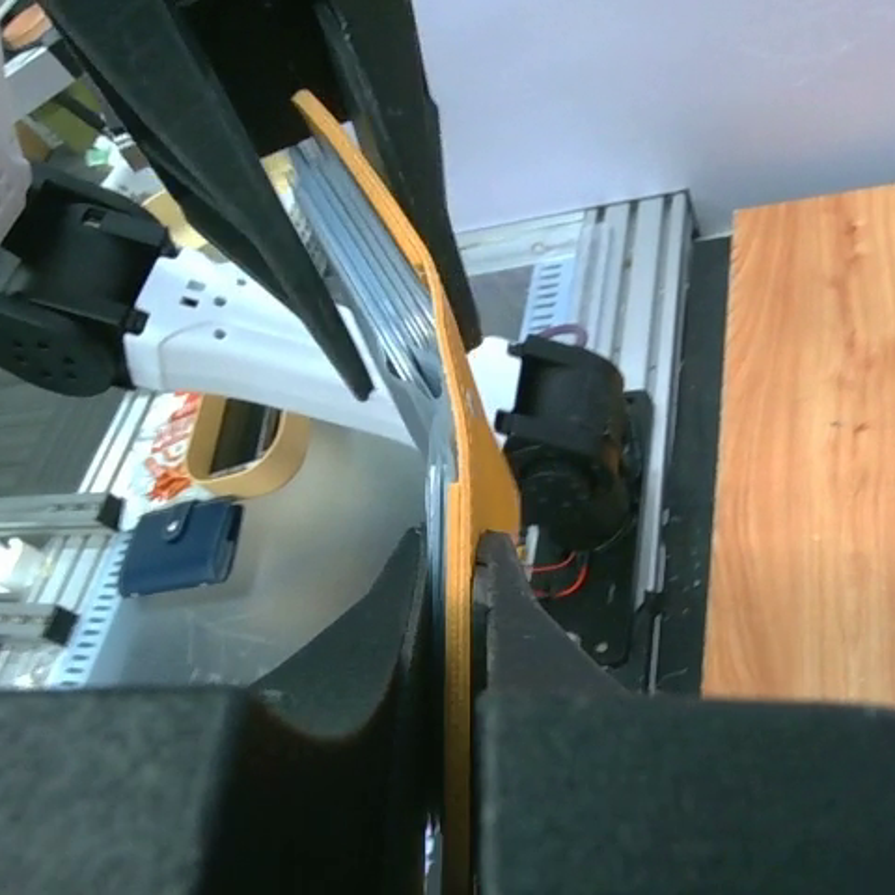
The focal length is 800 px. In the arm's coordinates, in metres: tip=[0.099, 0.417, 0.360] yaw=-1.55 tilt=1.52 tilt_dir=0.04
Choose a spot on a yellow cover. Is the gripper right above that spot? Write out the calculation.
Yellow cover: at (459, 560)
Spot straight below the gripper: (720, 863)
Error right in the image ≈ 0.011 m (measured in the arm's xy plane; from this camera angle, the point appears left of the landing spot)
Error up in the image ≈ -0.017 m (measured in the arm's xy plane; from this camera angle, the point appears above the landing spot)
Image right, in the arm's axes = (cos(yaw), sin(yaw)) = (cos(-1.55), sin(-1.55)) = (0.021, -1.000)
Image up, in the arm's axes = (-sin(yaw), cos(yaw)) = (1.000, 0.021)
Move = error right * image right + error up * image up = 0.011 * (0.021, -1.000) + (-0.017) * (1.000, 0.021) = (-0.017, -0.011) m
Goal = tip + move = (0.099, 0.417) + (-0.017, -0.011) = (0.082, 0.406) m
Length of the move = sqrt((-0.017)^2 + (-0.011)^2) = 0.02025 m
Lined up (within 0.02 m)? 0.02025 >= 0.02, so no
